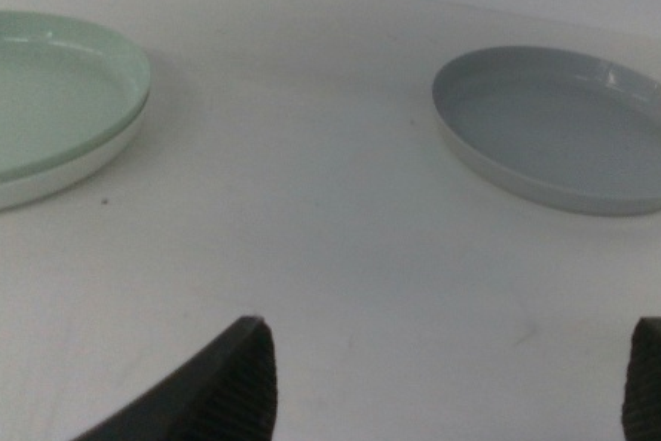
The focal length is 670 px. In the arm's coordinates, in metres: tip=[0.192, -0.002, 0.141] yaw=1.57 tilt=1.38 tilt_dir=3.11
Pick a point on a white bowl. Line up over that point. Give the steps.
White bowl: at (34, 186)
Going straight down, the gripper lands: below the image
Gap right in the image ≈ -0.182 m
Gap up in the image ≈ 0.193 m
Image right, in the arm's axes = (cos(yaw), sin(yaw)) = (cos(1.57), sin(1.57)) = (0.001, 1.000)
Image up, in the arm's axes = (-sin(yaw), cos(yaw)) = (-1.000, 0.001)
Move = gap right × image right + gap up × image up = -0.182 × (0.001, 1.000) + 0.193 × (-1.000, 0.001) = (-0.193, -0.182) m
Goal = tip + move = (0.192, -0.002) + (-0.193, -0.182) = (-0.001, -0.184) m
Length of the move = √((-0.193)² + (-0.182)²) = 0.265 m
Lined up to begin with (within 0.02 m)? 0.265 ≥ 0.02, so no
